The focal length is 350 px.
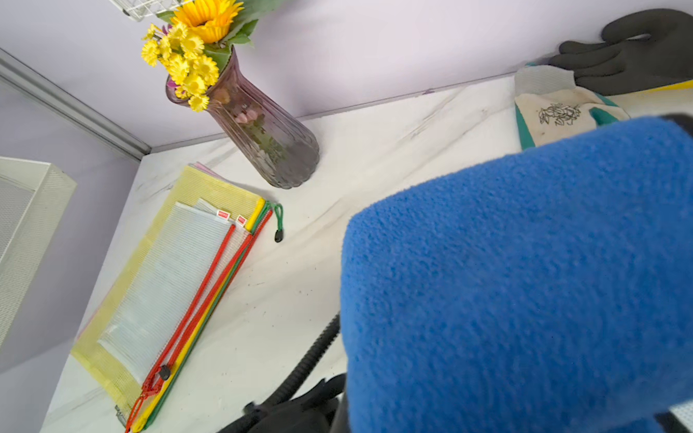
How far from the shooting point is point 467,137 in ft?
1.59

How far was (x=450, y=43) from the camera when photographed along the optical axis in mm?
482

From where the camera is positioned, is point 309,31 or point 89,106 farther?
point 89,106

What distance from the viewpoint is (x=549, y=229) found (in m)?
0.07

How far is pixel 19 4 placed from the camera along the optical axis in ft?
1.72

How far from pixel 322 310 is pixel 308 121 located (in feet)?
1.05

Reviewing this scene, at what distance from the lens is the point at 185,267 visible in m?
0.61

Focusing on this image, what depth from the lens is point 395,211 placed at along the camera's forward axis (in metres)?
0.09

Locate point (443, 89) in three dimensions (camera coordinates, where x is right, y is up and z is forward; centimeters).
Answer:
(15.7, 19.0, 54.0)

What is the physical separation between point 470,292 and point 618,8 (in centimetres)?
53.3

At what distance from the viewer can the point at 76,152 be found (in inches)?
28.36

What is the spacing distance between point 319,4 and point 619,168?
478 millimetres

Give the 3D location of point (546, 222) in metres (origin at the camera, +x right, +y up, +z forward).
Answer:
(0.042, -0.001, 0.070)

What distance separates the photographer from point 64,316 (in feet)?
2.29

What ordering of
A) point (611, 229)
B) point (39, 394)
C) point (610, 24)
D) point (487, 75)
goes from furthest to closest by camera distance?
point (39, 394) → point (487, 75) → point (610, 24) → point (611, 229)

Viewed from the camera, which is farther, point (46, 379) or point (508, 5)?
point (46, 379)

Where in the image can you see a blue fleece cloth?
[554, 294]

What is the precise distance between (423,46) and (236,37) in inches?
10.15
